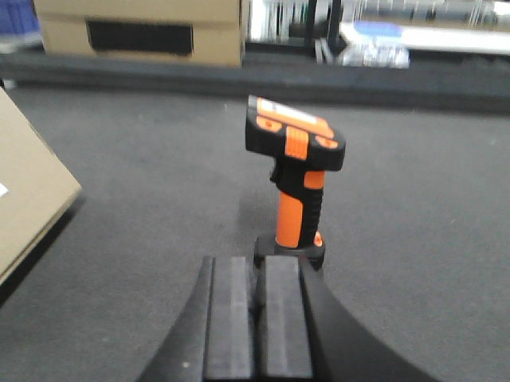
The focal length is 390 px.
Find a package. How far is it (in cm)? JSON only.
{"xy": [174, 31], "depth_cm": 94.8}
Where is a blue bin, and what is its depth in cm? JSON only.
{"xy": [18, 20], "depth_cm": 162.5}
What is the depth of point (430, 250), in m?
0.483
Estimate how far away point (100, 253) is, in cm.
45.7
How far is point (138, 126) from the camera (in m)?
0.796
